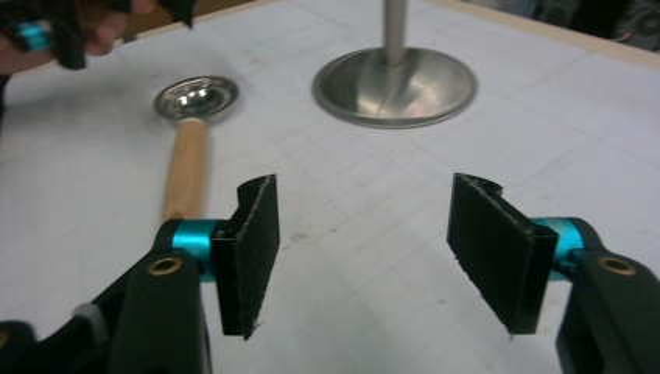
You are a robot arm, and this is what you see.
Query: I want to know how far the spot at pixel (335, 334) is from the camera.
A. 0.257 m
B. 0.093 m
C. 0.154 m
D. 0.056 m
Result: C. 0.154 m
Query: closest to cam between the spot at pixel (497, 264) and the spot at pixel (243, 343)?
A. the spot at pixel (243, 343)
B. the spot at pixel (497, 264)
Result: B. the spot at pixel (497, 264)
Query: Please verify whether the lens is less than 0.1 m from the spot at pixel (61, 119).
A. No
B. Yes
Result: A. No
Query: Check whether the distance from the camera to the spot at pixel (351, 198) exceeds 0.49 m.
A. Yes
B. No
Result: B. No
Query: In this picture, how far from the camera is the spot at pixel (287, 108)?
A. 0.522 m
B. 0.295 m
Result: B. 0.295 m
Query: Give me the range from the camera to the spot at pixel (139, 116).
A. 0.115 m
B. 0.307 m
C. 0.501 m
D. 0.188 m
Result: B. 0.307 m
